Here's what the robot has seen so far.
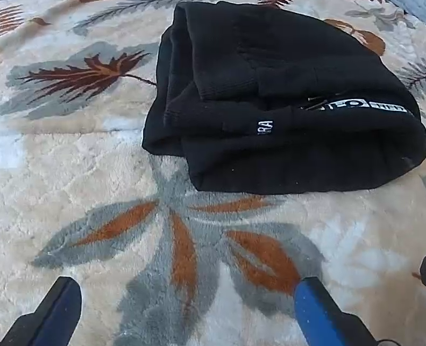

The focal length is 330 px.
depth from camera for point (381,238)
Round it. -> It's about 18 cm away.
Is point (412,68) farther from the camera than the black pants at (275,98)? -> yes
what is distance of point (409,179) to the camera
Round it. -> 22 cm from the camera.
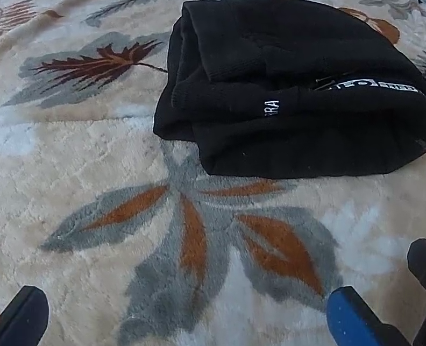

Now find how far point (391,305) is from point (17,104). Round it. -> Roughly 29 cm in a straight line.
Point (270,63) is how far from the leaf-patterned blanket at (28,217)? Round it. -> 17 cm
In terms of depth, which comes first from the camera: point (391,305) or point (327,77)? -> Point (391,305), by the look of it.
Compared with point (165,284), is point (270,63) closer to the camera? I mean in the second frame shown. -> no
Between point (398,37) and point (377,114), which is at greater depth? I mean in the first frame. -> That's point (398,37).
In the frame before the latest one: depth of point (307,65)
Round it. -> That's 19 cm.
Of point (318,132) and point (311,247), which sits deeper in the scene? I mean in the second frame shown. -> Point (318,132) is more distant.
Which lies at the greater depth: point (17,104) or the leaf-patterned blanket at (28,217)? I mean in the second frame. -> My answer is point (17,104).
